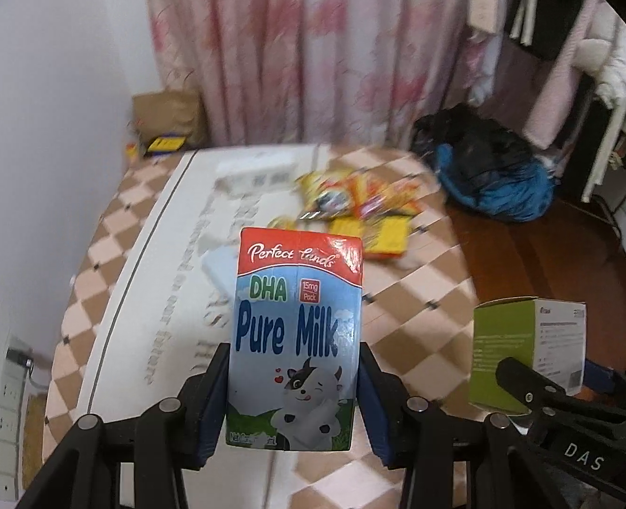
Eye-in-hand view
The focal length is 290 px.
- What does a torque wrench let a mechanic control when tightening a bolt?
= It lets the mechanic control how much turning force is applied to the bolt.
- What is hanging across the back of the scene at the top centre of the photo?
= It is a pink floral curtain.
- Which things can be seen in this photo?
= Milk carton, black gripper, green and white box, snack packets, table, curtain, hanging clothes, bags
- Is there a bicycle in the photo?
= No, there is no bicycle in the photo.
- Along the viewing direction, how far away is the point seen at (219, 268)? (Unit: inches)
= 12.2
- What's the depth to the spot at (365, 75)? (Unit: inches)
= 34.1
